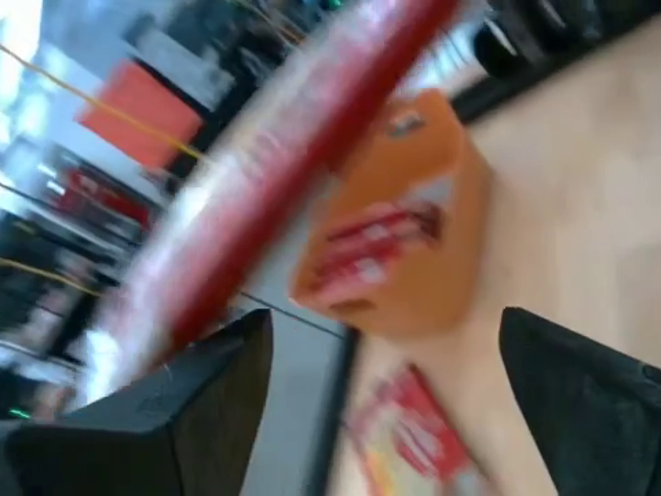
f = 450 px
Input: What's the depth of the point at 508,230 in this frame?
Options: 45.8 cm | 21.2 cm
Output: 45.8 cm
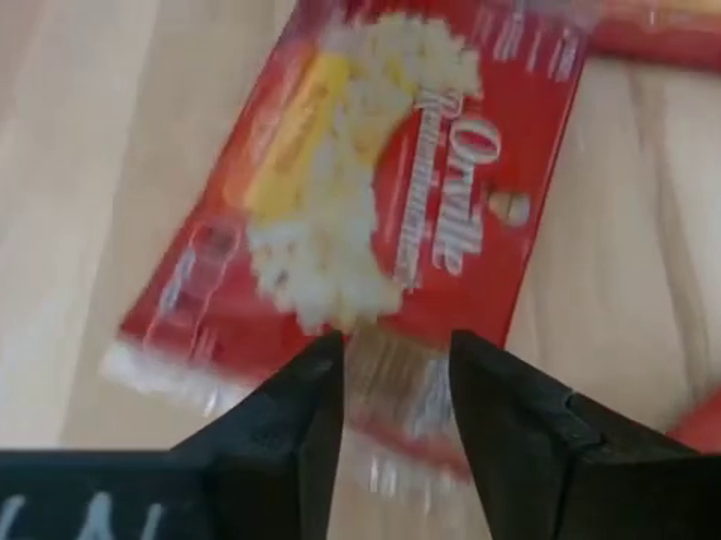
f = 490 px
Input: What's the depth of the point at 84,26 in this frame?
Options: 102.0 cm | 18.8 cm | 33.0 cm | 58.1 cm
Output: 18.8 cm
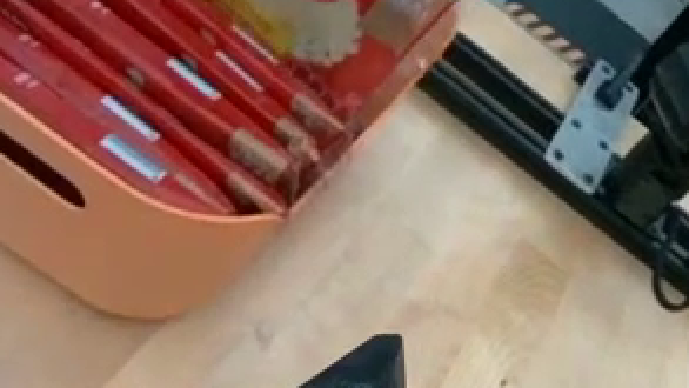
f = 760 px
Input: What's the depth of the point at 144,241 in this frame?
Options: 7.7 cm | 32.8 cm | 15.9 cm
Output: 32.8 cm
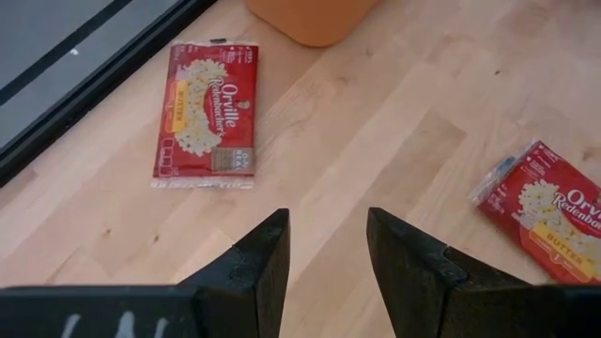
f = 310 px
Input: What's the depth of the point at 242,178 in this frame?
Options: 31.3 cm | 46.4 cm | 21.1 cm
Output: 31.3 cm
